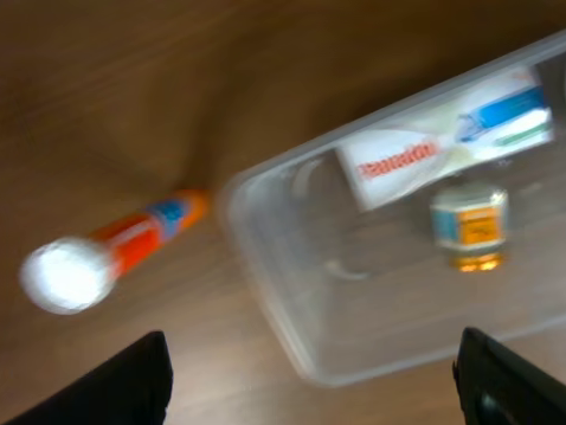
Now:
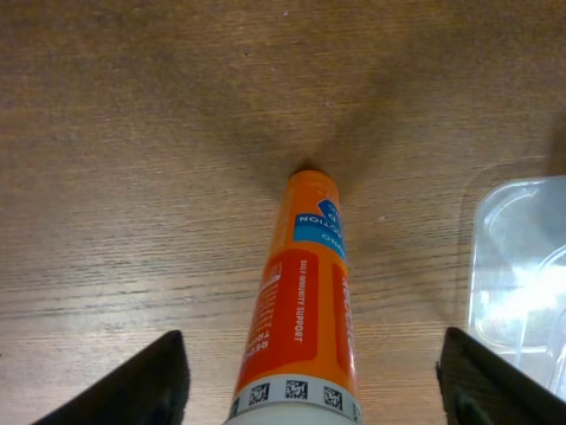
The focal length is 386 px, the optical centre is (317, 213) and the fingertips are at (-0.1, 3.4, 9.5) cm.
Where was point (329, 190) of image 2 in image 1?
[189, 191]
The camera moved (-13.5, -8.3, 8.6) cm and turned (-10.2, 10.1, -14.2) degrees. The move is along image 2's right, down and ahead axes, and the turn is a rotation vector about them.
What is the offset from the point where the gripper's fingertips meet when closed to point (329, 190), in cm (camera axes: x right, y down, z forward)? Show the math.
Match in image 1: (189, 191)
Lens distortion: small
Corrected for the turn = (189, 191) rotated by (10.2, -10.1, 14.2) degrees = (122, 73)
Shift in x = 122 - 329 = -207 px
Pixels from centre = 122 - 317 = -195 px
Depth = (focal length * move right - pixels from centre * move ahead) / shift = (386 * (-13.5) - (-195) * 8.6) / (-207) = (-5211 - (-1677)) / (-207) = -3534 / (-207) = 17.1 cm
Right of the camera = (x - centre x) * depth / focal length = (329 - 317) * 17.1 / 386 = 0.5 cm
Down from the camera = (y - centre y) * depth / focal length = (190 - 213) * 17.1 / 386 = -1.0 cm
From the fingertips = (right, down, depth) - fingertips = (0.5, -1.0, 17.1) - (-0.1, 3.4, 9.5) = (0.6, -4.4, 7.6) cm
Between the fingers? no
